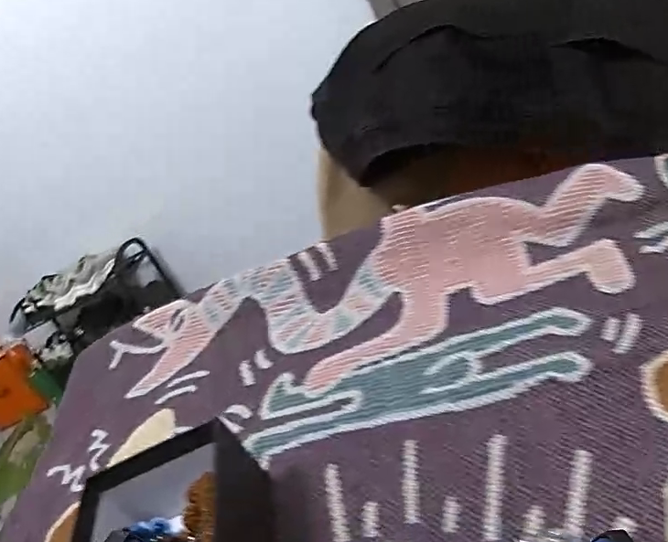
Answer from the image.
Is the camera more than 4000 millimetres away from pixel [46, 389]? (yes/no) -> no
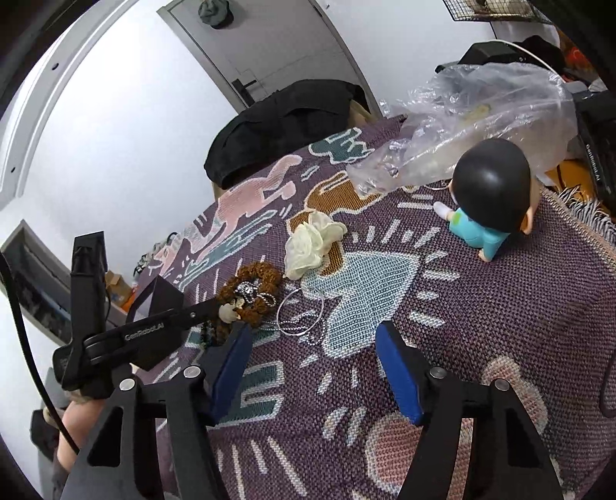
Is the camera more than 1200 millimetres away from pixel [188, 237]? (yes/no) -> no
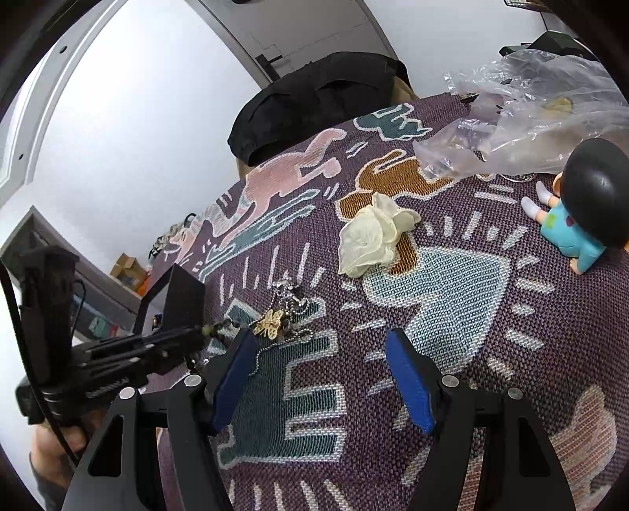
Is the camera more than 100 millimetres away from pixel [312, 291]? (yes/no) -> yes
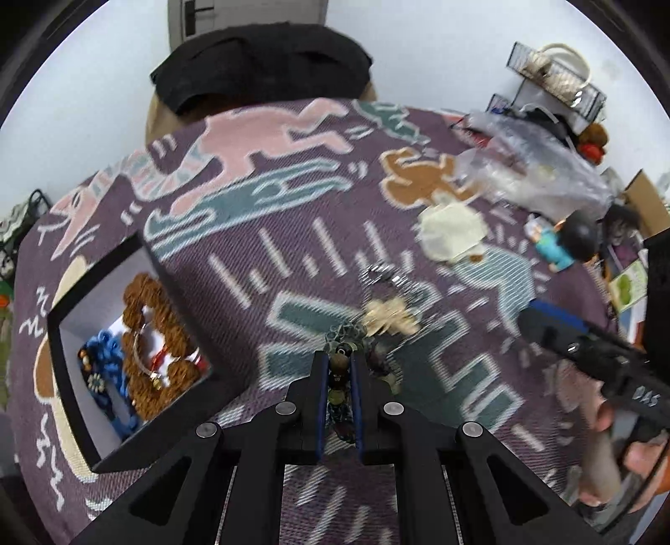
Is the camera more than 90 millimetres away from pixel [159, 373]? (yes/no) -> yes
